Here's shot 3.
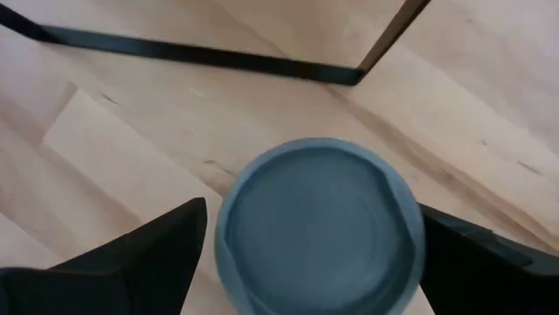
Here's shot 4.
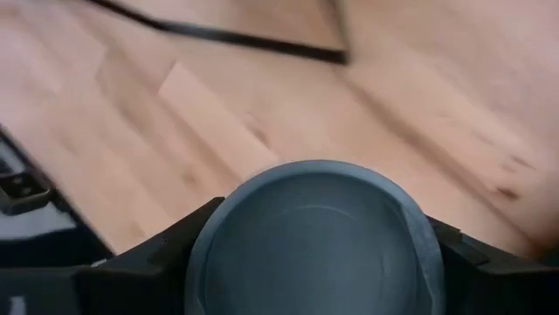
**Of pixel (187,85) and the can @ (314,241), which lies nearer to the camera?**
can @ (314,241)

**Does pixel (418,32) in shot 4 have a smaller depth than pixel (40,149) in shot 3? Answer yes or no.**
no

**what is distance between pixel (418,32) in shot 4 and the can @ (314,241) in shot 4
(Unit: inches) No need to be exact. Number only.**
8

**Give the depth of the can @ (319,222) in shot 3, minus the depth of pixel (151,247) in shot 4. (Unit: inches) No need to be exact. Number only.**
1

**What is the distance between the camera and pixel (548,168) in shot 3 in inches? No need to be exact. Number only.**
6

